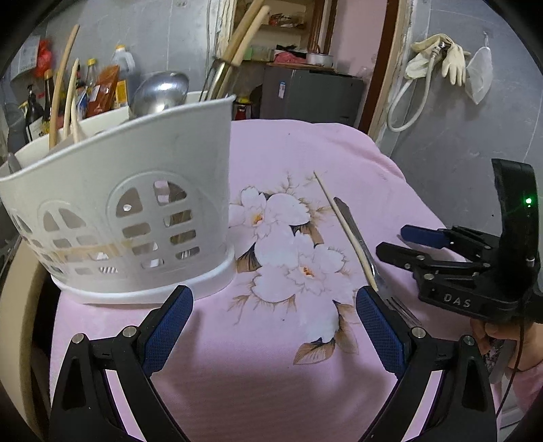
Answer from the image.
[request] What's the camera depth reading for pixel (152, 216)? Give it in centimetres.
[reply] 8.7 centimetres
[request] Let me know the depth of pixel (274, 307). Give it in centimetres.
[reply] 14.4 centimetres
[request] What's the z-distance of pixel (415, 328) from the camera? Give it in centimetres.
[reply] 6.5 centimetres
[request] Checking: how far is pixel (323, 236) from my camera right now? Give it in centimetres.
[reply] 20.4 centimetres
